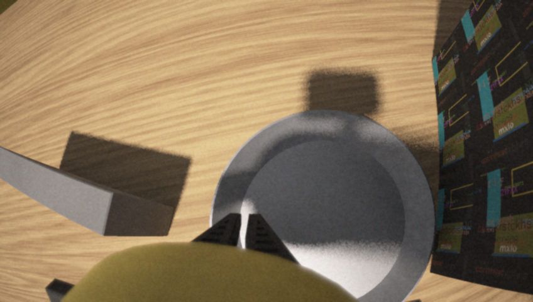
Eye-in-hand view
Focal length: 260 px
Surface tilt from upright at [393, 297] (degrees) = 38 degrees
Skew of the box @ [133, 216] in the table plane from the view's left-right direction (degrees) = 12 degrees
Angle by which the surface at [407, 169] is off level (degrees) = 52 degrees
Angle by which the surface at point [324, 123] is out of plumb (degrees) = 38 degrees
